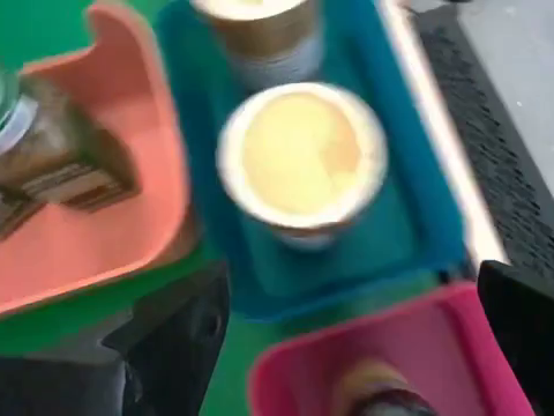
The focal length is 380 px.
- fingertip move to the jar at x=30, y=143 (centimetres; use signs: + is right and up and forward): [-13.9, +2.6, +6.5]
- tool tip to the pink tray at x=70, y=250 along axis (centimetres): 11.9
- L/R of the pink tray at x=70, y=250 w.r.t. gripper: left
